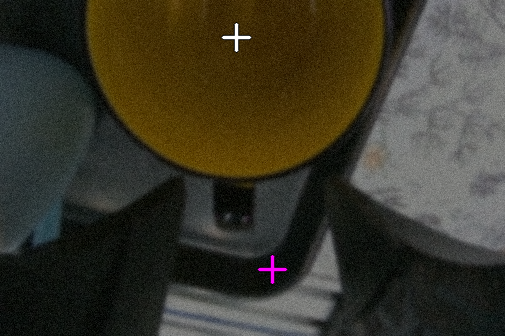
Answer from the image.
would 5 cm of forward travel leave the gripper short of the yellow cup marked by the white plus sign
yes
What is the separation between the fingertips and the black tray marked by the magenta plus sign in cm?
10.4
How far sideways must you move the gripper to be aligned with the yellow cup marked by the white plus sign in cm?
left 1.0
